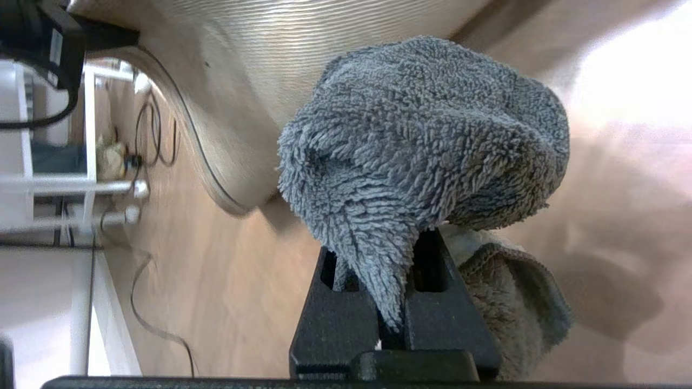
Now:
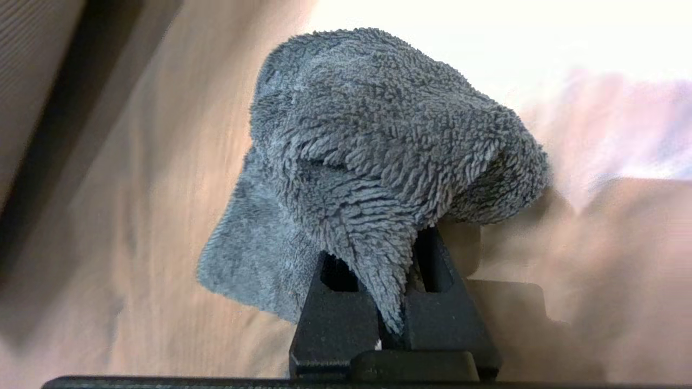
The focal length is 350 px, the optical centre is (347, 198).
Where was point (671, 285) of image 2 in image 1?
[658, 296]
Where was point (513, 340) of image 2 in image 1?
[576, 301]
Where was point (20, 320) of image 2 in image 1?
[289, 220]
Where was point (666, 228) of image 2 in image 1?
[663, 272]
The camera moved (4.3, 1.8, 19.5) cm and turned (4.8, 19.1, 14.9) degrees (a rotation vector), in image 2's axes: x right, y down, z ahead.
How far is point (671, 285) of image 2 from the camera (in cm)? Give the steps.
In image 1: (658, 296)
Lens distortion: small
With the camera's turn undone = (658, 296) rotated by (-4.8, -19.1, -14.9) degrees = (510, 250)
Shift in x = 510 - 671 = -161 px
Pixels from centre = 510 - 347 = 163 px
Depth = (focal length × move right - pixels from centre × move ahead) / shift = (350 × 4.3 - 163 × 19.5) / (-161) = (1505 - 3178.5) / (-161) = -1673.5 / (-161) = 10.4 cm
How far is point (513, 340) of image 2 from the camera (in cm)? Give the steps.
In image 1: (576, 301)
Lens distortion: small
With the camera's turn undone = (576, 301) rotated by (-4.8, -19.1, -14.9) degrees = (457, 275)
Shift in y = 275 - 340 = -65 px
Pixels from centre = 275 - 198 = 77 px
Depth = (focal length × move down - pixels from centre × move ahead) / shift = (350 × 1.8 - 77 × 19.5) / (-65) = (630 - 1501.5) / (-65) = -871.5 / (-65) = 13.4 cm
